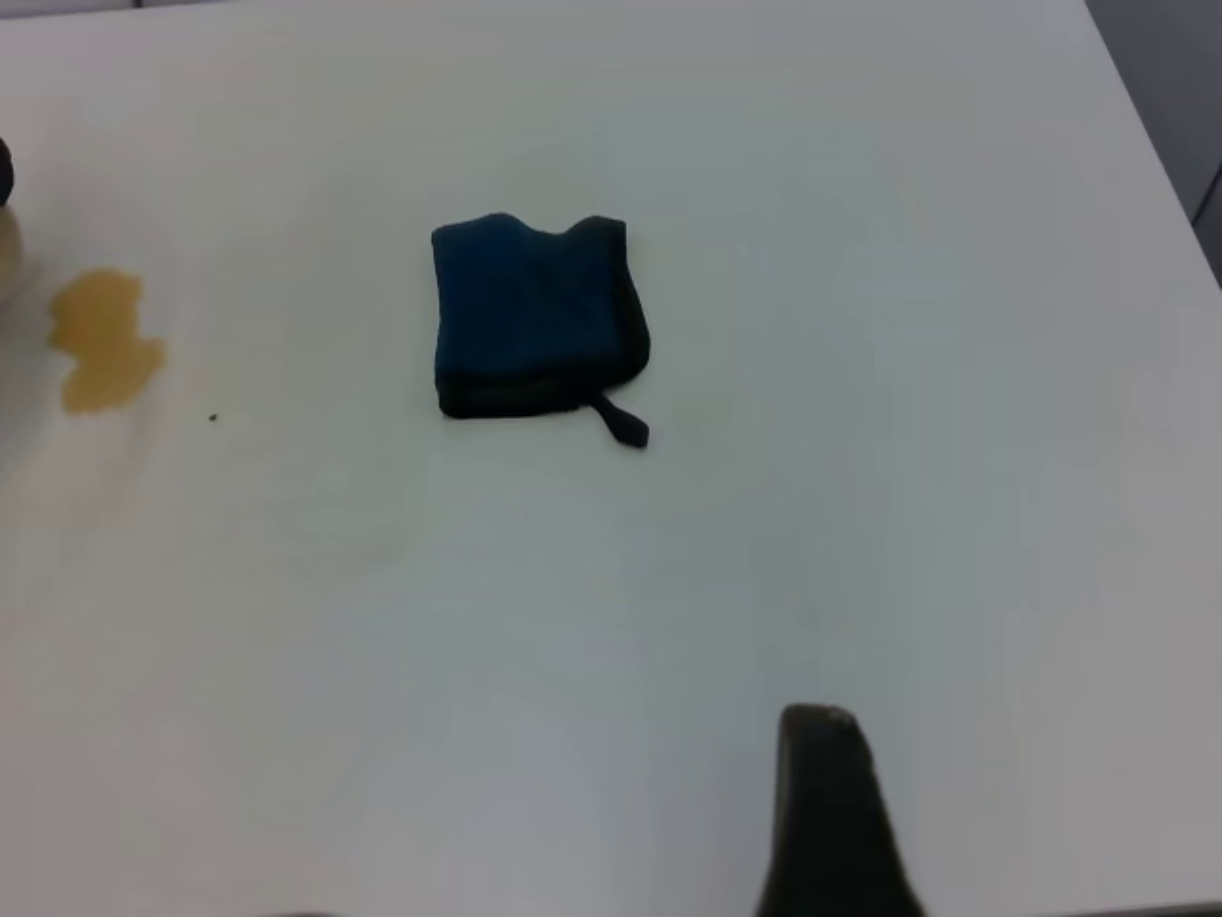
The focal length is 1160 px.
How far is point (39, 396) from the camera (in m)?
0.60
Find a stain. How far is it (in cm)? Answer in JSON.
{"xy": [105, 342], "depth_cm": 61.7}
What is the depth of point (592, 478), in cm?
56.1
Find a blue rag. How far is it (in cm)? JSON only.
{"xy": [535, 316], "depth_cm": 59.7}
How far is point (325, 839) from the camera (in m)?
0.47
